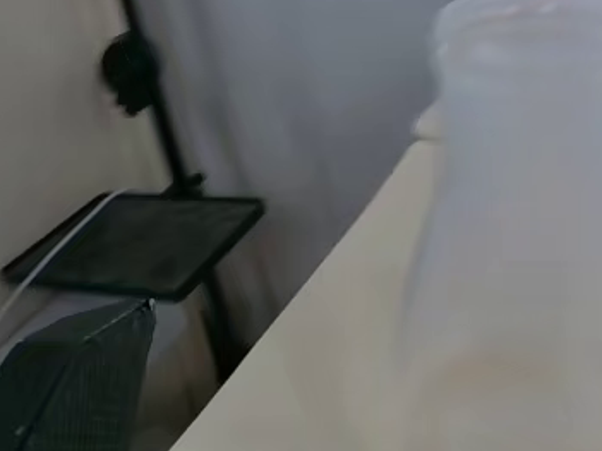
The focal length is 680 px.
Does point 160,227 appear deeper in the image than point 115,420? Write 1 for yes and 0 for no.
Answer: 1
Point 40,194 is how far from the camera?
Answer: About 84.0 cm from the camera.
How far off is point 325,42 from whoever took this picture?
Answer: Roughly 90.4 cm from the viewpoint.
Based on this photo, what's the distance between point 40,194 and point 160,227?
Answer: Best guess: 15.6 cm.
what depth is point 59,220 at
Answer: The depth is 86.2 cm.
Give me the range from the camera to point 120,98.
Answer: Approximately 89.2 cm.
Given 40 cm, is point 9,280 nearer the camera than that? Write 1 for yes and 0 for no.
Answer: 0
